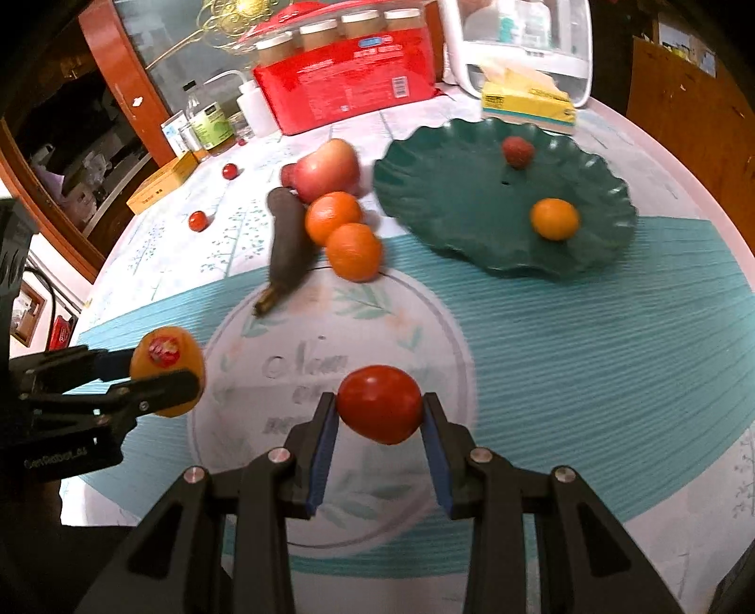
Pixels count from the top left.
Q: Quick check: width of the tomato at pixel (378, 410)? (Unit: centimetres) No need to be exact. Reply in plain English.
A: The estimated width of the tomato at pixel (378, 410) is 3 centimetres.
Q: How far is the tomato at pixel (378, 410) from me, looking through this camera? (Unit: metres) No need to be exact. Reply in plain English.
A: The tomato at pixel (378, 410) has a depth from the camera of 0.10 metres.
